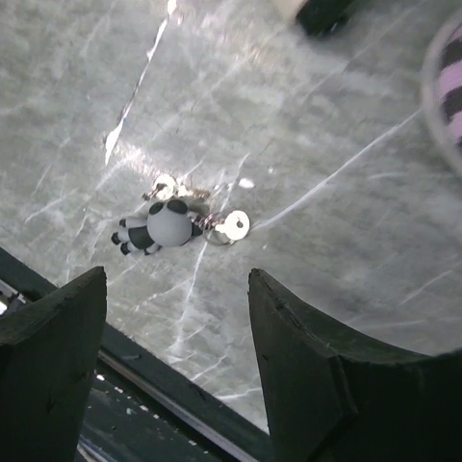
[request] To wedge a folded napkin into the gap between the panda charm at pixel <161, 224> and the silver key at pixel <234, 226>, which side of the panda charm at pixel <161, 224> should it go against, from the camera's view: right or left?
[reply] right
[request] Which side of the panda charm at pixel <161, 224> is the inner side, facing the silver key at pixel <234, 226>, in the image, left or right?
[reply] right
